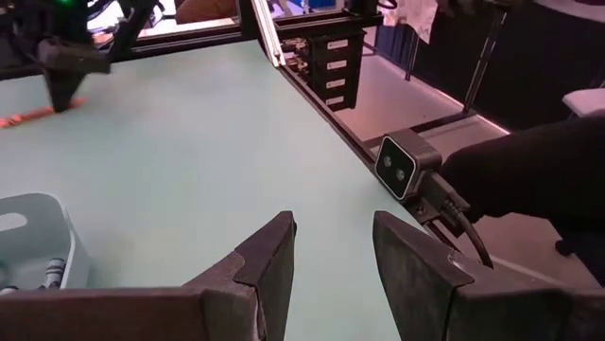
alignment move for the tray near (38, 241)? Shift 8.1 inches left and 2.6 inches down.
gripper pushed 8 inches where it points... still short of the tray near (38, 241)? No.
